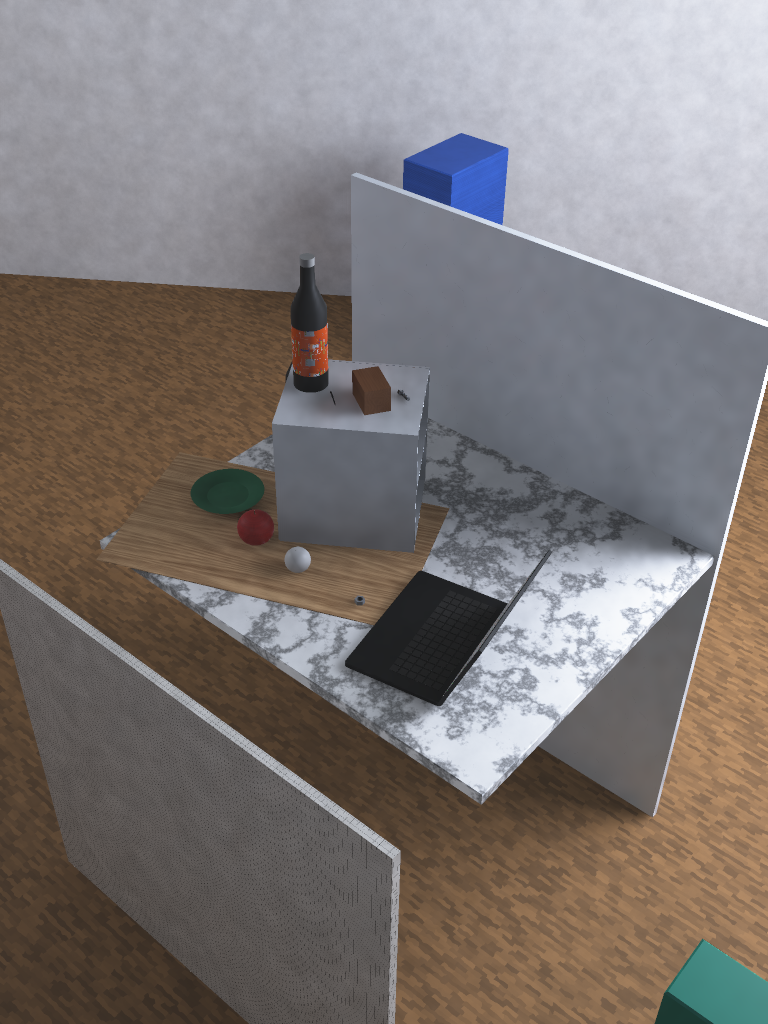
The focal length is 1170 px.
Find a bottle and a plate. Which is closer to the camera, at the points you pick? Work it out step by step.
Bottle: at (309, 332), depth ≈ 242.2 cm
Plate: at (227, 491), depth ≈ 275.3 cm
Comparison: 242.2 < 275.3
Closer to the camera: bottle
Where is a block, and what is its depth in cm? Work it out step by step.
Location: (371, 390)
Opposite edges: (368, 368), (375, 413)
Apparent size = √((375 − 368)² + (413 − 368)²) = 46 px
Physical size ≈ 9.9 cm
Distance from the camera = focal length × physical size / apparent size = 1170 × 9.9 / 46 = 251.8 cm
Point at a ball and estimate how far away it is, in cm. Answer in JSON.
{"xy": [297, 559], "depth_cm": 250.3}
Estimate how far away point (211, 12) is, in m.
4.700
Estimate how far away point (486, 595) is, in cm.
247.5
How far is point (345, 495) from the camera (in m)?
2.518
